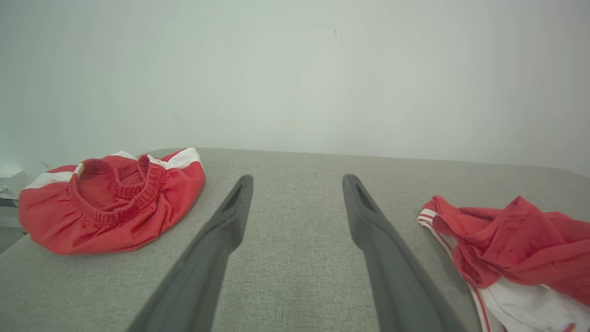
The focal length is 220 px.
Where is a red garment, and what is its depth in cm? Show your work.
Pixel: (523, 245)
Edge pixels: (503, 276), (516, 197)
Span in the image = √((516 - 503)² + (276 - 197)²) = 80 px
Physical span ≈ 7.8 cm
Distance = focal length × physical span / span in the image = 220 × 7.8 / 80 = 21.4 cm
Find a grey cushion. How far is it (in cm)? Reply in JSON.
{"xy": [296, 281], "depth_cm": 20.7}
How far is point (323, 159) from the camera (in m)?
0.43
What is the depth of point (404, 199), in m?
0.32
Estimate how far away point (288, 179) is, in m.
0.35
